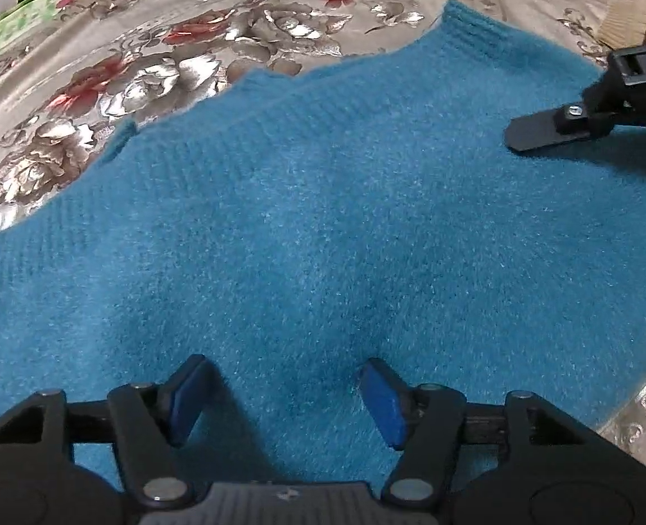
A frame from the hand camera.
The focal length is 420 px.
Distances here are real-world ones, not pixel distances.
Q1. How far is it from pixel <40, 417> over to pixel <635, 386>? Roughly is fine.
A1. roughly 8 inches

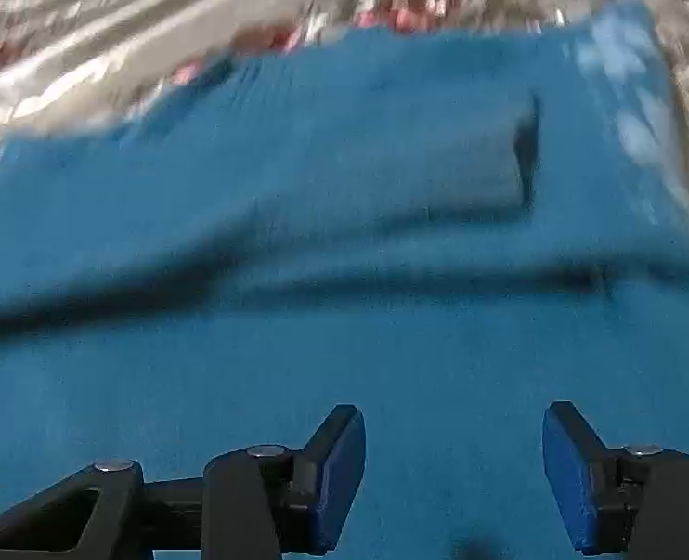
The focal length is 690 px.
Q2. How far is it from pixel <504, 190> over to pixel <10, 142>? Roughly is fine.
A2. roughly 14 inches

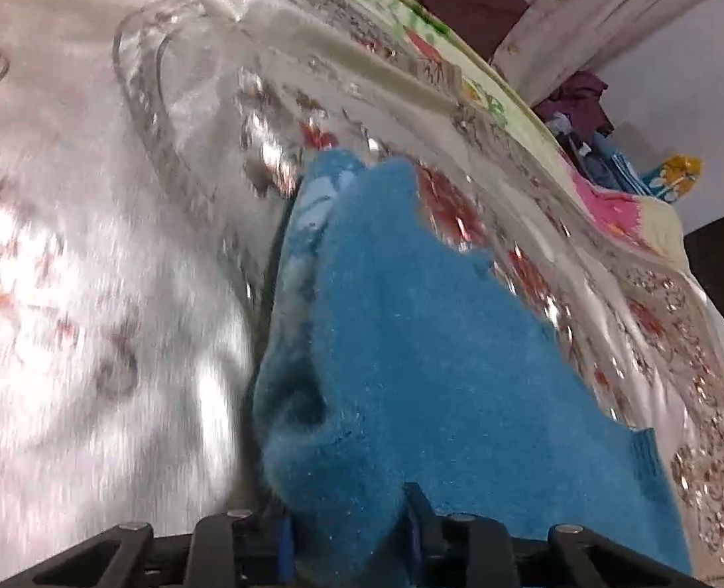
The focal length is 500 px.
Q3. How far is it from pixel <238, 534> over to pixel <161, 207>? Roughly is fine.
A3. roughly 6 inches

